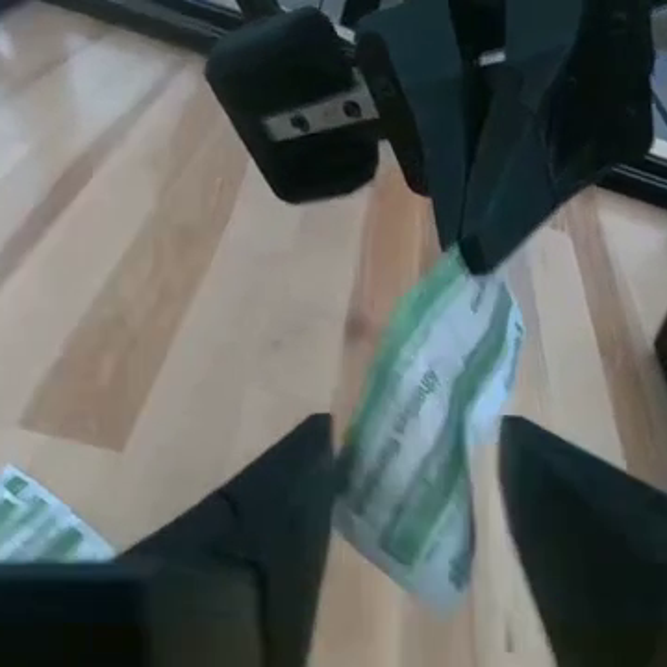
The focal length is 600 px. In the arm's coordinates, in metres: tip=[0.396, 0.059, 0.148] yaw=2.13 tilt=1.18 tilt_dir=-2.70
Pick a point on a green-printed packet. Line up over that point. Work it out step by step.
Green-printed packet: at (432, 425)
Where the gripper would land: (418, 437)
Gap right in the image ≈ 0.001 m
Gap up in the image ≈ 0.000 m
Image right, in the arm's axes = (cos(yaw), sin(yaw)) = (cos(2.13), sin(2.13)) = (-0.531, 0.848)
Image up, in the arm's axes = (-sin(yaw), cos(yaw)) = (-0.848, -0.531)
Move = gap right · image right + gap up · image up = 0.001 · (-0.531, 0.848) + 0.000 · (-0.848, -0.531) = (-0.001, 0.001) m
New position = tip + move = (0.396, 0.059) + (-0.001, 0.001) = (0.395, 0.060) m
Length of the move = √((-0.001)² + 0.001²) = 0.001 m
Lined up already (within 0.02 m)? 0.001 < 0.02, so yes
